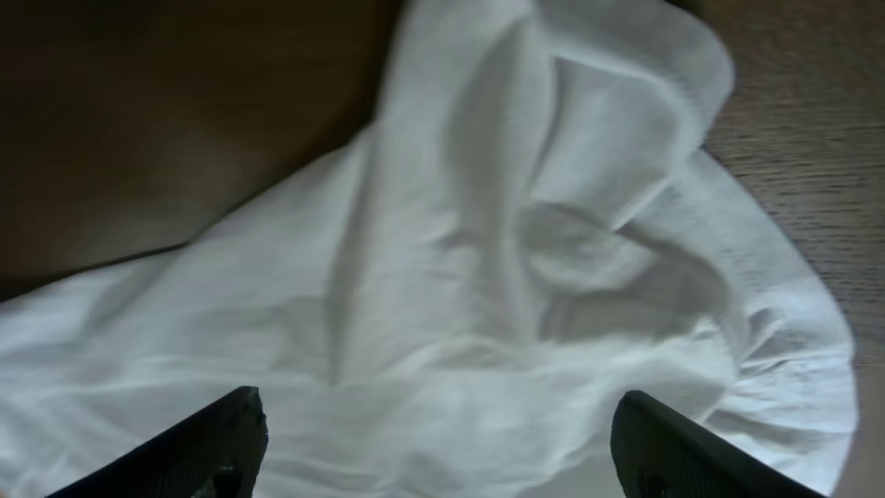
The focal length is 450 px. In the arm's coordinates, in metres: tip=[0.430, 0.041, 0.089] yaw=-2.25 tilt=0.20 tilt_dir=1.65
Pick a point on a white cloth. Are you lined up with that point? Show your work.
White cloth: at (515, 263)
Where the gripper would land: (476, 206)
Offset right in the image ≈ 0.017 m
Offset up in the image ≈ -0.026 m
Image right, in the arm's axes = (cos(yaw), sin(yaw)) = (cos(-2.25), sin(-2.25)) = (-0.628, -0.778)
Image up, in the arm's axes = (-sin(yaw), cos(yaw)) = (0.778, -0.628)
Move = offset right × image right + offset up × image up = 0.017 × (-0.628, -0.778) + (-0.026) × (0.778, -0.628) = (-0.031, 0.003) m
New position = tip + move = (0.430, 0.041) + (-0.031, 0.003) = (0.399, 0.044) m
Length of the move = √((-0.031)² + 0.003²) = 0.031 m
Lined up (within 0.02 m)? 0.031 ≥ 0.02, so no
